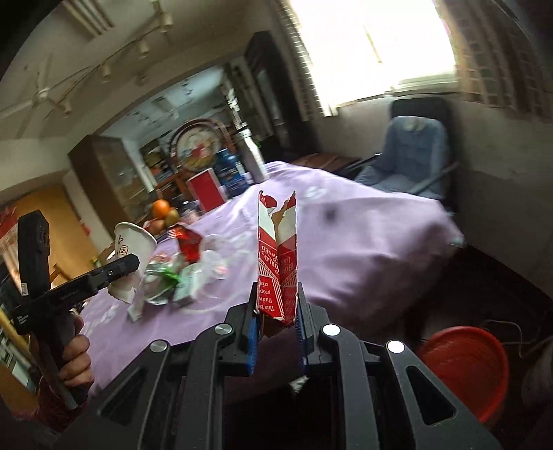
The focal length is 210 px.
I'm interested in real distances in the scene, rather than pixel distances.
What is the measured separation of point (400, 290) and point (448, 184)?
74.2 centimetres

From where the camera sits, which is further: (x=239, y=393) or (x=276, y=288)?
(x=239, y=393)

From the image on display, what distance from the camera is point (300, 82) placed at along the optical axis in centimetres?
121.2

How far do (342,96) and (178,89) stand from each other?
3.293m

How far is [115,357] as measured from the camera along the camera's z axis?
249 millimetres

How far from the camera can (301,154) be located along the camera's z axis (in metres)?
1.935

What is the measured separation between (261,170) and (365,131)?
0.906 metres

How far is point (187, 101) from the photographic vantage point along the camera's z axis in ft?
12.201

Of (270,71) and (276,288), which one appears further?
(270,71)

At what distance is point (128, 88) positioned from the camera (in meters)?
1.648

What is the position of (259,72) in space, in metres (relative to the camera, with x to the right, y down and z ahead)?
(-0.179, -1.660, 1.695)

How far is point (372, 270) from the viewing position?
22.9 centimetres

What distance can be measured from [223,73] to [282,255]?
14.737ft

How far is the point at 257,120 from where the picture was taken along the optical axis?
252.0cm

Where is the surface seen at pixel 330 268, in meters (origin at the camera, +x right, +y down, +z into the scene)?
(0.066, 0.040, 0.256)

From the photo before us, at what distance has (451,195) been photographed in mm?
687

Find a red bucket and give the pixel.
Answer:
(463,367)

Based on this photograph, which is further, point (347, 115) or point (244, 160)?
point (347, 115)
